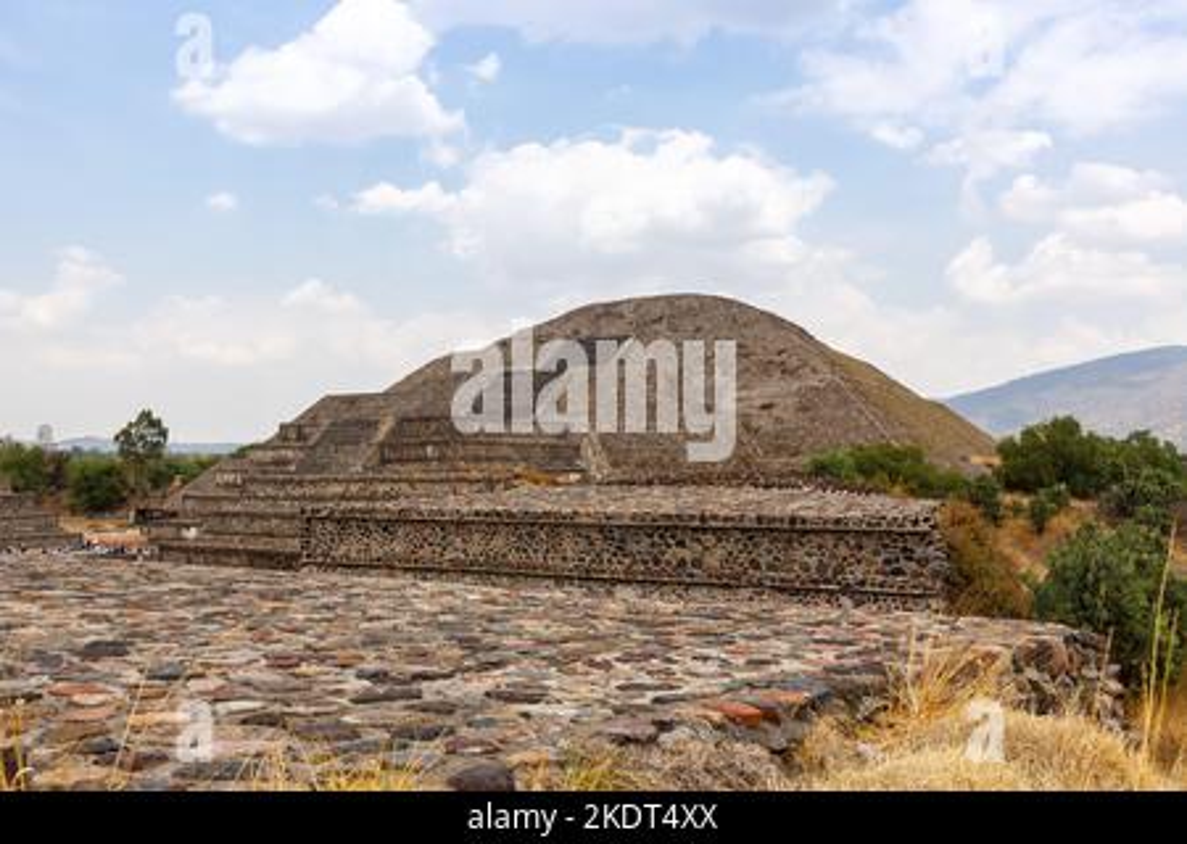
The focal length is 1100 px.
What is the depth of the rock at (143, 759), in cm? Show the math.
Endpoints: (119, 763), (168, 760)
True span ≈ 14.9 cm
Apparent span = sqrt((168 - 119)^2 + (763 - 760)^2) = 49 px
Depth = focal length * true span / apparent span = 1100 * 14.9 / 49 = 334.5 cm
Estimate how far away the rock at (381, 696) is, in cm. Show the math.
Endpoints: (352, 697), (422, 691)
True span ≈ 28.5 cm
Apparent span = sqrt((422 - 352)^2 + (697 - 691)^2) = 70 px
Depth = focal length * true span / apparent span = 1100 * 28.5 / 70 = 447.9 cm
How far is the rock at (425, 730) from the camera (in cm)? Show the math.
Endpoints: (391, 730), (452, 730)
True span ≈ 20.7 cm
Apparent span = 452 - 391 = 61 px
Depth = focal length * true span / apparent span = 1100 * 20.7 / 61 = 373.3 cm
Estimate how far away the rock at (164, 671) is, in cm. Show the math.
Endpoints: (147, 671), (186, 671)
True span ≈ 17.3 cm
Apparent span = 186 - 147 = 39 px
Depth = focal length * true span / apparent span = 1100 * 17.3 / 39 = 487.9 cm
